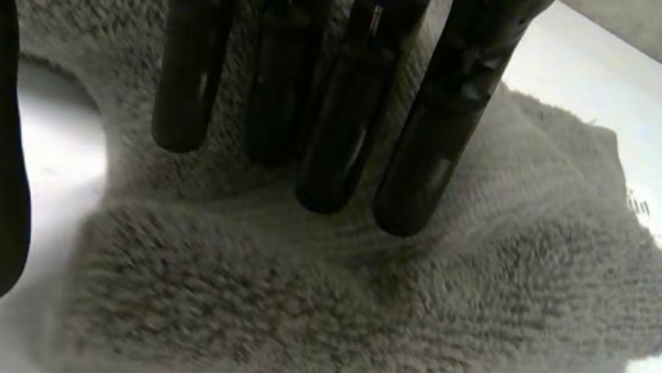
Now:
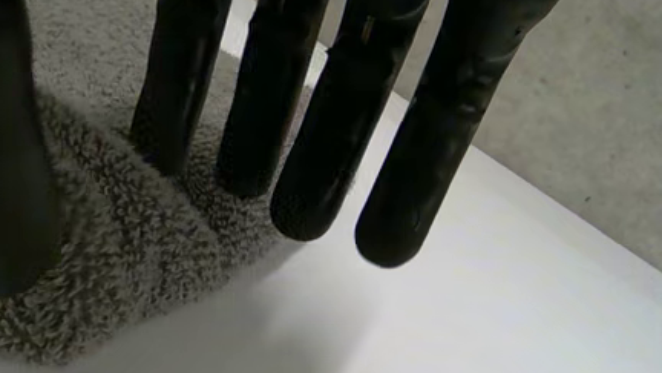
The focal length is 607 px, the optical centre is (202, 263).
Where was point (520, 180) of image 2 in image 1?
out of view
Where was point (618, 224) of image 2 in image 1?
out of view
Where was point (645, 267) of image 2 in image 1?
out of view
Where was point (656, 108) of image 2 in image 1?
out of view
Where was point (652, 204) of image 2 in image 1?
out of view
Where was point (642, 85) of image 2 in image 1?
out of view
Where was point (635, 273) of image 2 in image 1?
out of view
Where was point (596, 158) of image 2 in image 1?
out of view
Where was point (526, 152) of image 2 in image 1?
out of view
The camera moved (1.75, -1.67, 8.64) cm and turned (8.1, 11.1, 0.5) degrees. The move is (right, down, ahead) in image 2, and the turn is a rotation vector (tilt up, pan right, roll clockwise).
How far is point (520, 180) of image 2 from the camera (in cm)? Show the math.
Match in image 1: out of view, so can't triangulate
Estimated depth ≈ 58.8 cm
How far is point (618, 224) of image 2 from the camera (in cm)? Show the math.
Match in image 1: out of view, so can't triangulate
Estimated depth ≈ 58.1 cm
